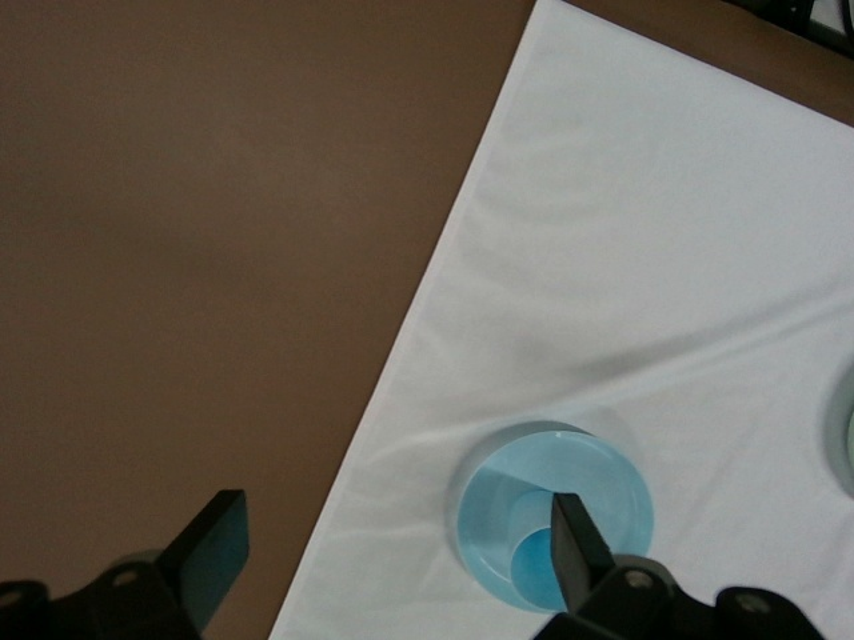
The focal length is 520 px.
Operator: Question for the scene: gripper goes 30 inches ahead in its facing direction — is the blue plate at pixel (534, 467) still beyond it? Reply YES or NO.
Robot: NO
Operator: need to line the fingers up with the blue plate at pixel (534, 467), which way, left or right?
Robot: I'm going with right.
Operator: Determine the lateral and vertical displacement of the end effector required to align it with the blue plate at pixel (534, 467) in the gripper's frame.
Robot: The gripper should go 4.2 inches right and 3.8 inches down.
